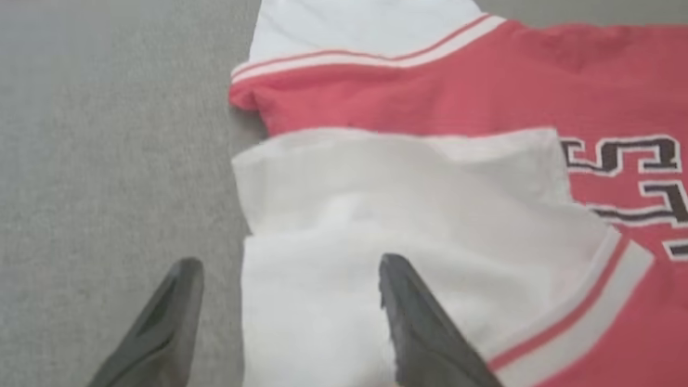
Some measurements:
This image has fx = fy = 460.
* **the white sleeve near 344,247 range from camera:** 150 millimeters
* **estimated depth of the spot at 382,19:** 290 millimeters
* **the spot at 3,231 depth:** 160 millimeters
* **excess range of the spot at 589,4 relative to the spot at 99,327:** 204 millimeters
